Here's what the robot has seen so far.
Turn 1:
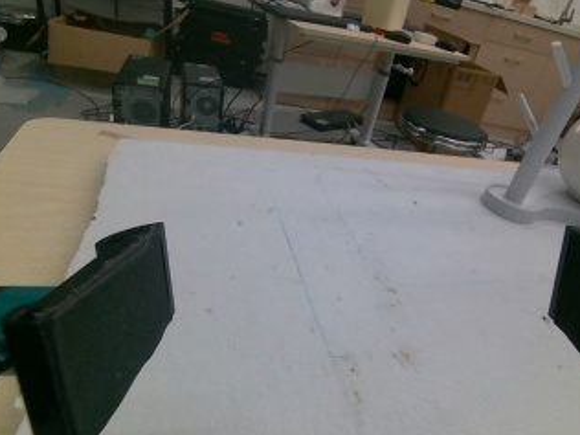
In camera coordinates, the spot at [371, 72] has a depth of two hundred centimetres.
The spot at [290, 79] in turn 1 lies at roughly one hundred eighty-eight centimetres from the camera.
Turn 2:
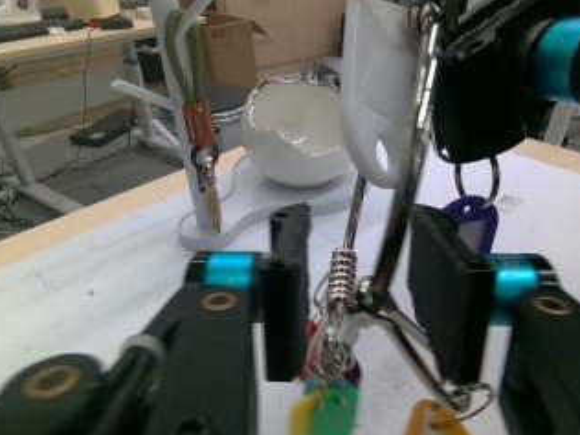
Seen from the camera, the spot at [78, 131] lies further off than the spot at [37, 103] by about fifty-eight centimetres.
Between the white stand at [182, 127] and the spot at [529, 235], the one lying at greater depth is the spot at [529, 235].
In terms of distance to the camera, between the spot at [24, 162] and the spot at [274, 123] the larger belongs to the spot at [24, 162].
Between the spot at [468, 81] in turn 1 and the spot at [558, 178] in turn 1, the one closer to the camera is the spot at [558, 178] in turn 1.
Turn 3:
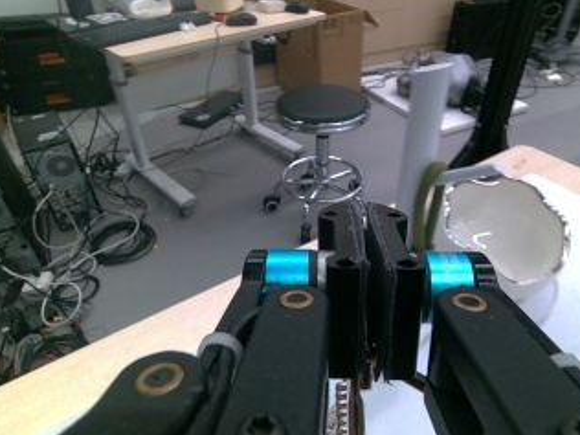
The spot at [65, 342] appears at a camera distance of one hundred twelve centimetres.
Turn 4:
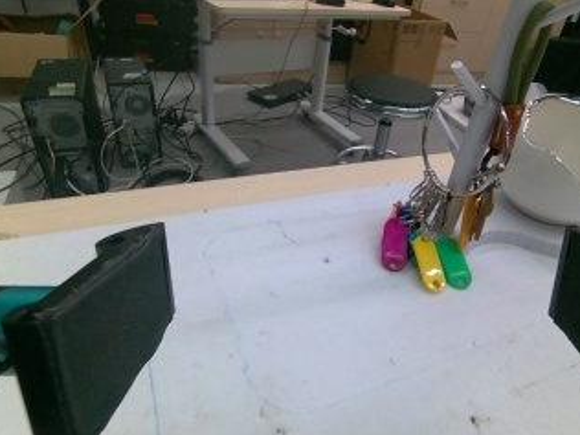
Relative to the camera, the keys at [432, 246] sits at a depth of thirty-two centimetres.
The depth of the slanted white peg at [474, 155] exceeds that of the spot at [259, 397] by six centimetres.
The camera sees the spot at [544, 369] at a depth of twenty-six centimetres.
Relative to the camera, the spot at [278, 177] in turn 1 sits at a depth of thirty-eight centimetres.
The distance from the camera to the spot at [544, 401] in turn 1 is twenty-one centimetres.
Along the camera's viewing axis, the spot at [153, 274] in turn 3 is one hundred thirty-seven centimetres out.
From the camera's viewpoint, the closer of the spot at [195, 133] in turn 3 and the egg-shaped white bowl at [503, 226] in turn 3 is the egg-shaped white bowl at [503, 226] in turn 3.
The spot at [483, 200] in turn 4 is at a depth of thirty centimetres.
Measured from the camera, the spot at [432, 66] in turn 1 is two hundred twenty-six centimetres away.
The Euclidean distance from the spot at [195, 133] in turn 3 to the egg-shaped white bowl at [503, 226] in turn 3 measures one hundred ninety-six centimetres.
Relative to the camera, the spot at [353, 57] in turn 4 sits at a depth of two hundred forty-six centimetres.
